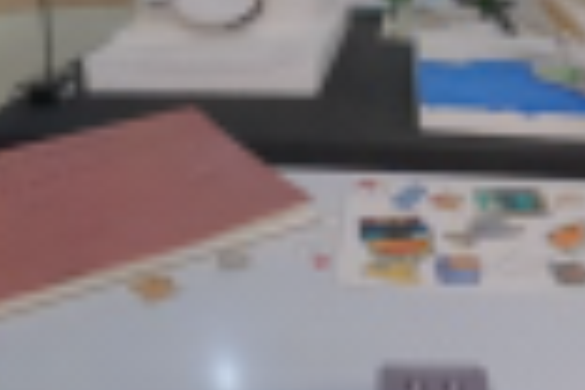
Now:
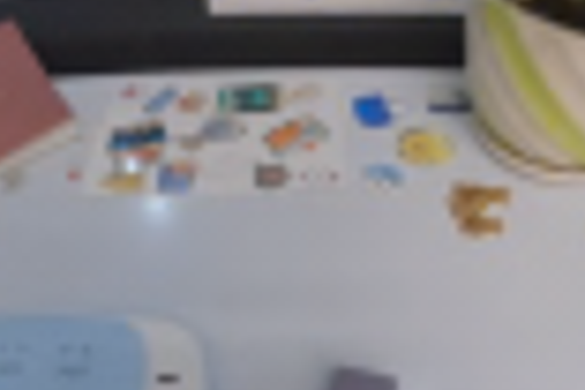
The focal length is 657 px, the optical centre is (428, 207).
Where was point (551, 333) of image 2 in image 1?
out of view
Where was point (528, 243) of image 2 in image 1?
out of view
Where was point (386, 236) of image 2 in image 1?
out of view
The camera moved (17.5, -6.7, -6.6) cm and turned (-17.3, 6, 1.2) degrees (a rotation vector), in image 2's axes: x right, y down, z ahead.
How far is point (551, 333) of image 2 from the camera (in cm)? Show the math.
Same point in image 1: out of view, so can't triangulate
Depth by eye ≈ 43.2 cm
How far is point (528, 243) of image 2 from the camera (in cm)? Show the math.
Same point in image 1: out of view, so can't triangulate
Depth by eye ≈ 49.1 cm
